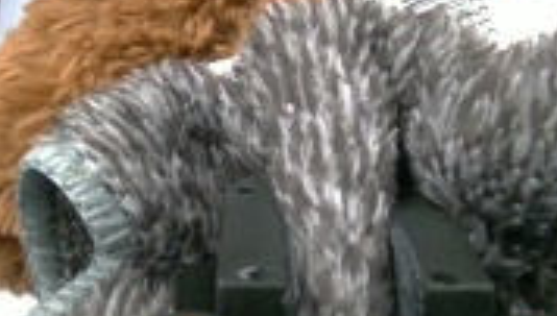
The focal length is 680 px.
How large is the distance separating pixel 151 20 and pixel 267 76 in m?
0.054

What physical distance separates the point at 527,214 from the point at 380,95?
2.6cm

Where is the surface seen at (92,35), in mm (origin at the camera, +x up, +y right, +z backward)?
(26, -40, -147)

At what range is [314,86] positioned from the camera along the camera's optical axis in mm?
101

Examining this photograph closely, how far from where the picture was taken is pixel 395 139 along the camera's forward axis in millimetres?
97

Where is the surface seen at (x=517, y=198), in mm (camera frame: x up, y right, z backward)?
(-5, 31, -89)

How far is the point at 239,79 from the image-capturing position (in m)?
0.113

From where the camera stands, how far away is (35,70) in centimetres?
14.2

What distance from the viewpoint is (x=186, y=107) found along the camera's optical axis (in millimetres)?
106

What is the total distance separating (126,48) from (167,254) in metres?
0.065

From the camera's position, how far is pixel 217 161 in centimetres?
10.6

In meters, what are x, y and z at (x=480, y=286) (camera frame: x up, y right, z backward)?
(-0.014, 0.022, -0.074)

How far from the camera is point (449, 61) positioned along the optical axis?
0.329 ft

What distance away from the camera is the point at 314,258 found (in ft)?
0.278

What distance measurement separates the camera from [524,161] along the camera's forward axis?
0.087m
